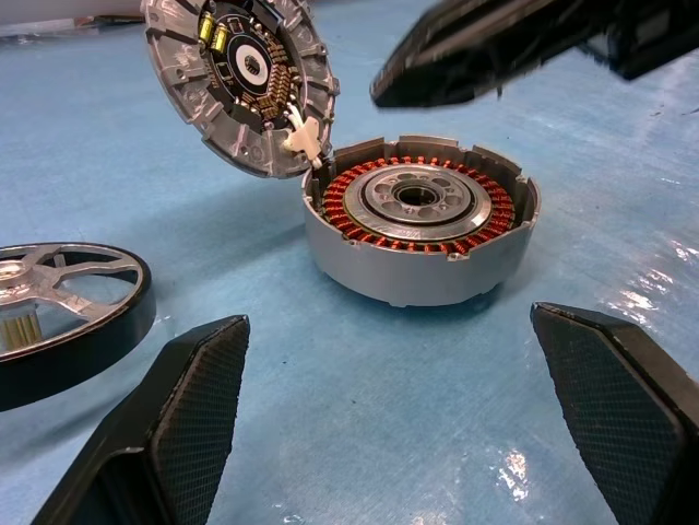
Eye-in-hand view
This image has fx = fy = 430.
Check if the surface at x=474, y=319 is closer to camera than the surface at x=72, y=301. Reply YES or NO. NO
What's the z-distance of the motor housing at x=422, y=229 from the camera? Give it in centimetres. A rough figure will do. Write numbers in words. sixteen centimetres
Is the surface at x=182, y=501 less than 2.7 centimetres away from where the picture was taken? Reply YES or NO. NO
